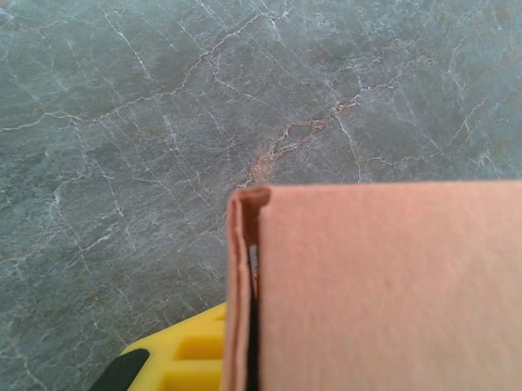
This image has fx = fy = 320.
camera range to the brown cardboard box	52mm
